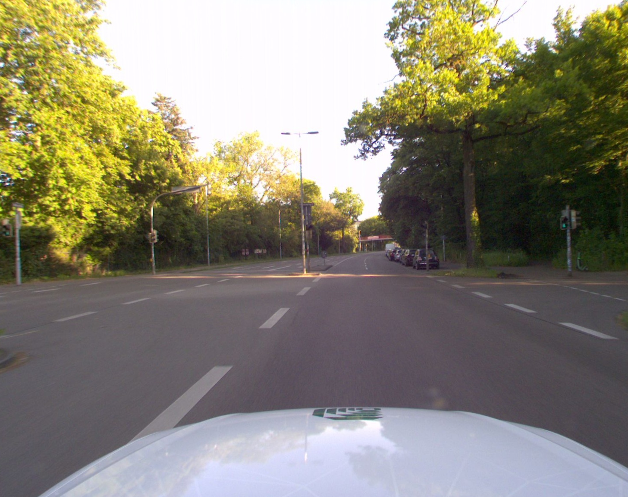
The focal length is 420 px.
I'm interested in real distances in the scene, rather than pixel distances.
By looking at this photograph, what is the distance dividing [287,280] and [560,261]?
1709cm

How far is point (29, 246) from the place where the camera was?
23.4 m

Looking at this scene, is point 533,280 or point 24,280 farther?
point 24,280

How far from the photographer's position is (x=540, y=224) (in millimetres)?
37301

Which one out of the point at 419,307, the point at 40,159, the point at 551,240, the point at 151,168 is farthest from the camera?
the point at 551,240

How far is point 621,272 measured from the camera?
18.5 metres

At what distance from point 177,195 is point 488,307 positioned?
95.9 ft

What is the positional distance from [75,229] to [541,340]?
2627 centimetres

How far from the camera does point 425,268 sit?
1172 inches

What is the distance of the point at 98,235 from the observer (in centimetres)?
2839

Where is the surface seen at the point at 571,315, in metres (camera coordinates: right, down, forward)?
(5.70, 1.47, 8.88)

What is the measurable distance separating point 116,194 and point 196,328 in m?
23.6

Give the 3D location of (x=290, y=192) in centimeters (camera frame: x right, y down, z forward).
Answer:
(-363, -898, 6825)

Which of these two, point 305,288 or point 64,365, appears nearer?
point 64,365

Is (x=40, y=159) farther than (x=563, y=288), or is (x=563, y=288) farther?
(x=40, y=159)

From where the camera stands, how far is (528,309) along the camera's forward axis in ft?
32.3

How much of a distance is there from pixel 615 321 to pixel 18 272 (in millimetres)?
23819

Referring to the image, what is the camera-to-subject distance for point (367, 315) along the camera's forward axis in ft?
31.6

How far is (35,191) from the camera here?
2411 centimetres

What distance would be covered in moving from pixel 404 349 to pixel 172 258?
3547 centimetres

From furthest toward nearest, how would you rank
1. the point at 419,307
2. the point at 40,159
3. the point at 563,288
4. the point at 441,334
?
1. the point at 40,159
2. the point at 563,288
3. the point at 419,307
4. the point at 441,334

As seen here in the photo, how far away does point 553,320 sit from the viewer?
838 cm

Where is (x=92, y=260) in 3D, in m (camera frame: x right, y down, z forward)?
(-14.41, 0.75, 28.42)
